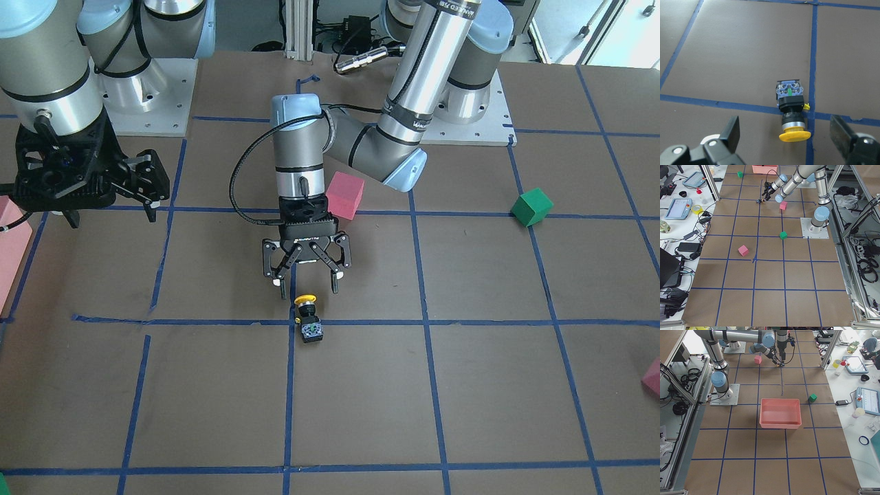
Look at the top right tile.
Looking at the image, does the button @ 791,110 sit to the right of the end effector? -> yep
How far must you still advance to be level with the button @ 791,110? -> ~4.8 centimeters
